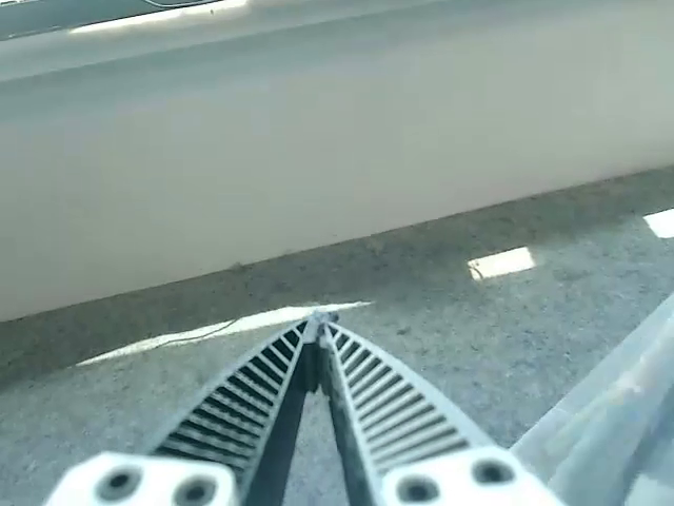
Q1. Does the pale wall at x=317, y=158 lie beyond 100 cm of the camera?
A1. no

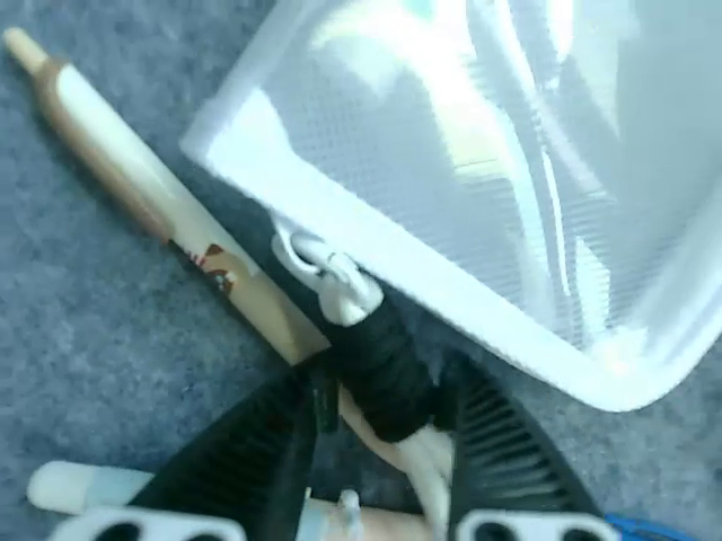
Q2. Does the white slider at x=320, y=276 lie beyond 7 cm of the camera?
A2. yes

